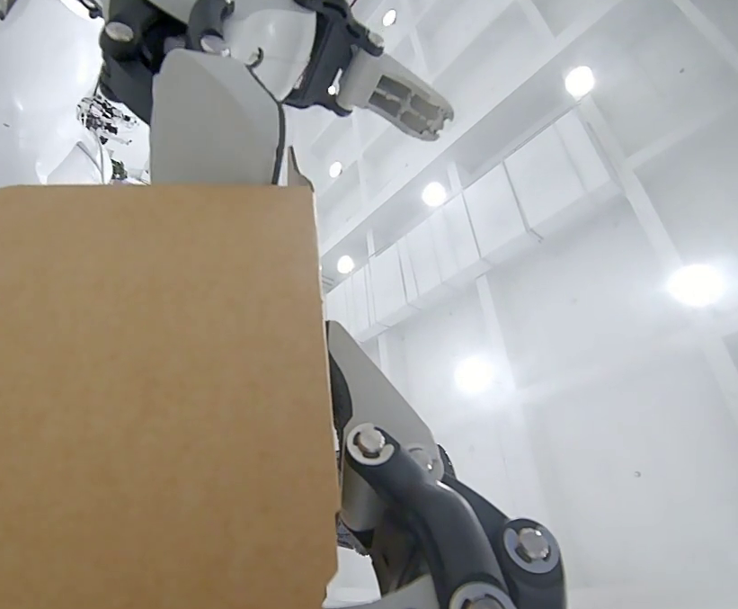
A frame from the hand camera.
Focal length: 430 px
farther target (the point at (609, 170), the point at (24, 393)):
the point at (609, 170)
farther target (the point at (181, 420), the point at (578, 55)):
the point at (578, 55)
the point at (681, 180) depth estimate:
397cm
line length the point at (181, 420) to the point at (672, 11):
599cm
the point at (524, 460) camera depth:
397cm
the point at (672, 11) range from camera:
440cm
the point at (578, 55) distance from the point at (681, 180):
193cm
